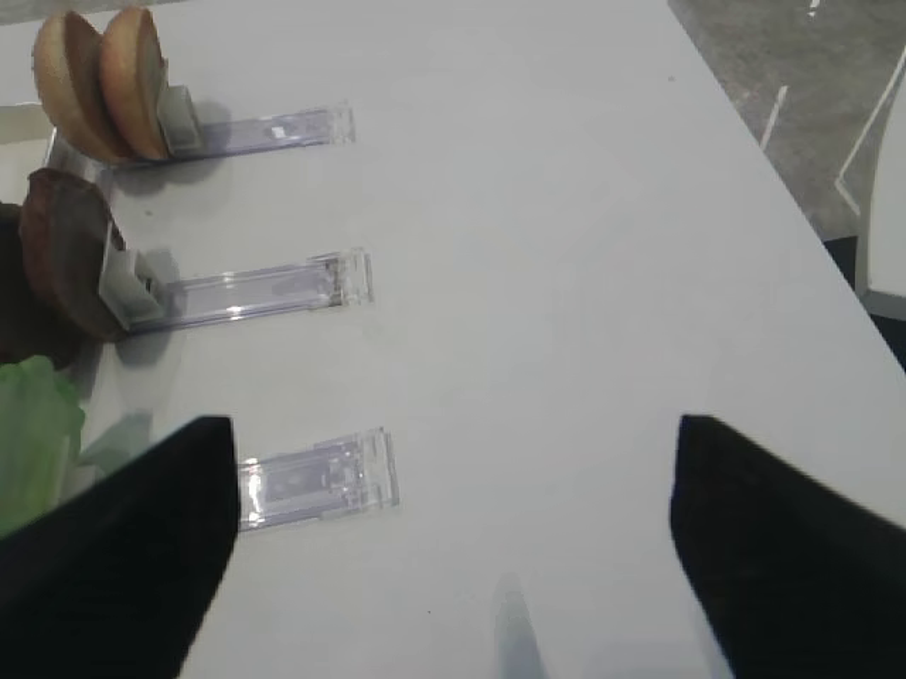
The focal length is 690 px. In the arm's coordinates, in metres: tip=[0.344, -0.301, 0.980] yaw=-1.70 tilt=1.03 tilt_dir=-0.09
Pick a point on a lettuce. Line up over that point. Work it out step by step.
Lettuce: pixel (33, 432)
Spot straight below the gripper: below the image
Error right in the image ≈ -0.181 m
Error up in the image ≈ 0.080 m
Image right, in the arm's axes = (cos(yaw), sin(yaw)) = (cos(-1.70), sin(-1.70)) = (-0.129, -0.992)
Image up, in the arm's axes = (-sin(yaw), cos(yaw)) = (0.992, -0.129)
Move = error right * image right + error up * image up = -0.181 * (-0.129, -0.992) + 0.080 * (0.992, -0.129) = (0.103, 0.169) m
Goal = tip + move = (0.344, -0.301) + (0.103, 0.169) = (0.447, -0.132) m
Distance to move = sqrt(0.103^2 + 0.169^2) = 0.198 m
Lined up to begin with (within 0.02 m)? 0.198 >= 0.02, so no
